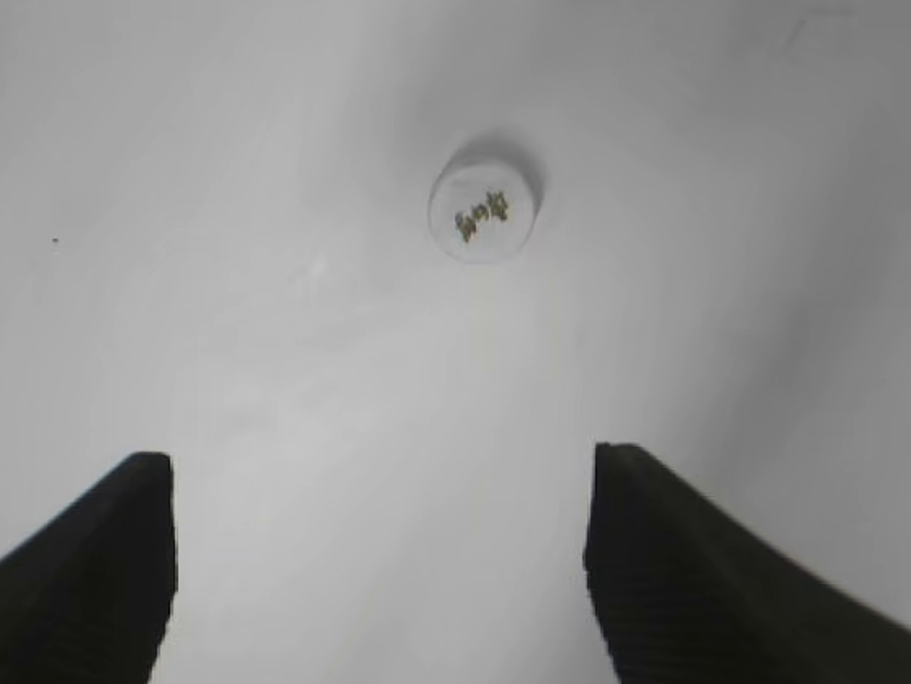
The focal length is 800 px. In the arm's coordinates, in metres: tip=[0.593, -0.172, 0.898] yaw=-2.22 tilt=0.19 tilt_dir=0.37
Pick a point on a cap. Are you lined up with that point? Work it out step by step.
Cap: pixel (483, 216)
Where the gripper would land: (443, 291)
Gap right in the image ≈ 0.011 m
Gap up in the image ≈ 0.026 m
Image right, in the arm's axes = (cos(yaw), sin(yaw)) = (cos(-2.22), sin(-2.22)) = (-0.605, -0.797)
Image up, in the arm's axes = (-sin(yaw), cos(yaw)) = (0.797, -0.605)
Move = gap right · image right + gap up · image up = 0.011 · (-0.605, -0.797) + 0.026 · (0.797, -0.605) = (0.014, -0.024) m
New position = tip + move = (0.593, -0.172) + (0.014, -0.024) = (0.607, -0.196) m
Distance to move = √(0.014² + (-0.024)²) = 0.028 m
Lined up (within 0.02 m)? 0.028 ≥ 0.02, so no
